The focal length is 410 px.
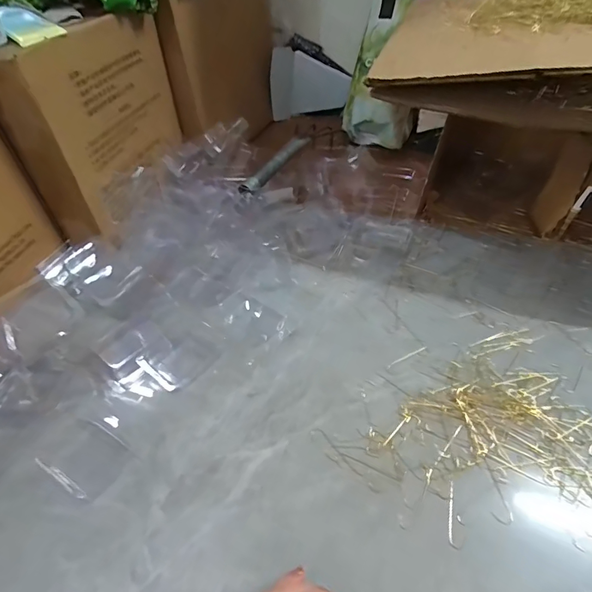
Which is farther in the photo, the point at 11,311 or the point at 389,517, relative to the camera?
the point at 11,311

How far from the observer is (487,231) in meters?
0.61

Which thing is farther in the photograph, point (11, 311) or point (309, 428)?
point (11, 311)

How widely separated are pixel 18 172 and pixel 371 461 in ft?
1.78

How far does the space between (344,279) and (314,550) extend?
323mm

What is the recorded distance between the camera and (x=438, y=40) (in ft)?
1.65

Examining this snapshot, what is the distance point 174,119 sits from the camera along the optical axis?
71.9 cm

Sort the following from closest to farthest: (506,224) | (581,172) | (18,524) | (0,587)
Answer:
(0,587) < (18,524) < (581,172) < (506,224)

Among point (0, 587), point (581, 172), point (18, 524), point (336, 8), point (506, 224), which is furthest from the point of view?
point (336, 8)

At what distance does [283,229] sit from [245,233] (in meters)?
0.06

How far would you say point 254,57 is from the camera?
32.87 inches

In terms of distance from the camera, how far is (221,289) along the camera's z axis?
1.757 ft

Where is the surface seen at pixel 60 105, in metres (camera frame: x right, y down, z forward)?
(-0.277, -0.224, 0.484)

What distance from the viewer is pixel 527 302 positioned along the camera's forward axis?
20.18 inches

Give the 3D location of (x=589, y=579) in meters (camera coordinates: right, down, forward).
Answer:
(0.221, 0.213, 0.310)

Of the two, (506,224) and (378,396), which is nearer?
(378,396)

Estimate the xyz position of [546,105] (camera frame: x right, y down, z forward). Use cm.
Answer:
(27.3, -20.8, 44.9)

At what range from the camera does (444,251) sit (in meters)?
0.58

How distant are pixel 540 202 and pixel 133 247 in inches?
23.68

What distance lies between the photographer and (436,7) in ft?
1.99

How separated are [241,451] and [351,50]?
34.84 inches

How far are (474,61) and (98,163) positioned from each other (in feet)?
1.58

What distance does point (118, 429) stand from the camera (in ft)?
1.36
